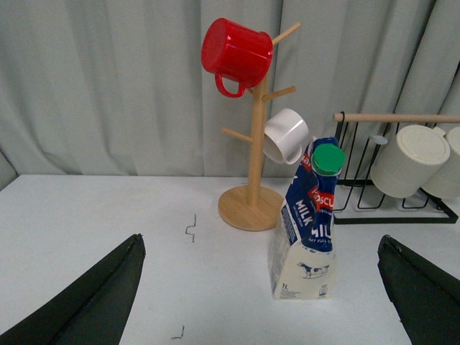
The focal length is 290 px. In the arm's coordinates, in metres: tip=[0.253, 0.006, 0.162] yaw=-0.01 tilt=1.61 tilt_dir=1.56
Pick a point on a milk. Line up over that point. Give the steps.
Milk: pixel (309, 230)
Where the gripper would land: below the picture
Error right in the picture ~ 0.082 m
Error up in the picture ~ 0.168 m
Picture right, in the arm's axes = (cos(yaw), sin(yaw)) = (cos(-0.01), sin(-0.01)) = (1.000, -0.010)
Picture up, in the arm's axes = (-sin(yaw), cos(yaw)) = (0.010, 1.000)
Move = error right * picture right + error up * picture up = 0.082 * (1.000, -0.010) + 0.168 * (0.010, 1.000) = (0.084, 0.167) m
Goal = tip + move = (0.253, 0.006) + (0.084, 0.167) = (0.337, 0.173) m
Length of the move = sqrt(0.084**2 + 0.167**2) = 0.187 m
Lined up to begin with (within 0.02 m)? 0.187 >= 0.02, so no
